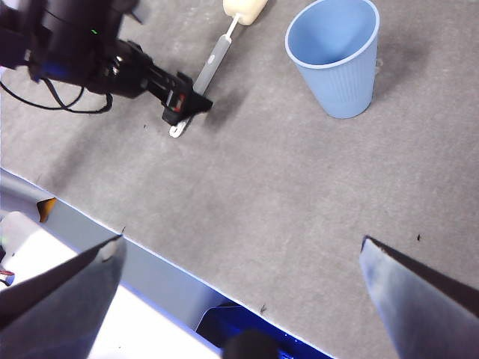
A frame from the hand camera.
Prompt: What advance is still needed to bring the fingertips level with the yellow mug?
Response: no yellow mug in this image

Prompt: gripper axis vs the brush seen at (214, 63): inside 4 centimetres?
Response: no

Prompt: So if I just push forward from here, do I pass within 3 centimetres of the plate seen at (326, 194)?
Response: not in this picture

